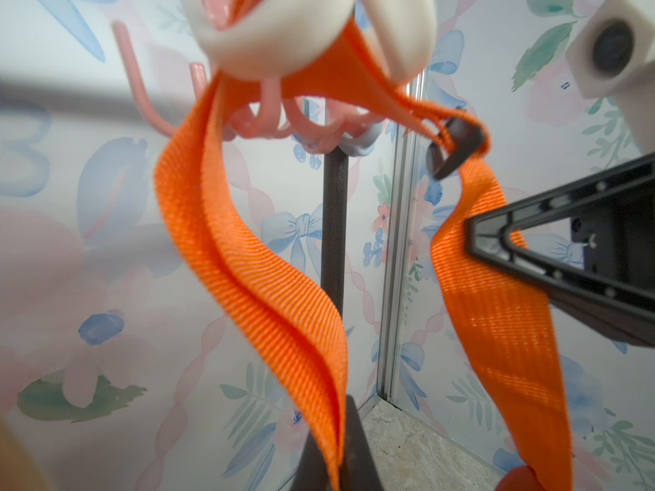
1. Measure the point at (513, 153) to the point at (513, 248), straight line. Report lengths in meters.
~0.416 m.
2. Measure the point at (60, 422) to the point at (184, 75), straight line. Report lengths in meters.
~0.302 m.
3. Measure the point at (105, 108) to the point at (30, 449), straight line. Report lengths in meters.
~0.261 m.
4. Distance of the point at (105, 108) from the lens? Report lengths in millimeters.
~226 mm.
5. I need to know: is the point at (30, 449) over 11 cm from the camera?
Yes.
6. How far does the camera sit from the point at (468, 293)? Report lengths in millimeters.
~111 mm.
